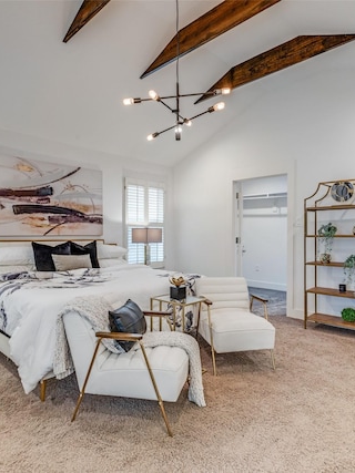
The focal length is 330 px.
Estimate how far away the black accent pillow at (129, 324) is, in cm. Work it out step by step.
Edge pixels: (109, 311), (132, 347)
True size ≈ 31.5 cm
Size in pixels = sqrt((132 - 109)^2 + (347 - 311)^2) = 43 px
Distance = focal length * true size / size in pixels = 330 * 31.5 / 43 = 241.7 cm
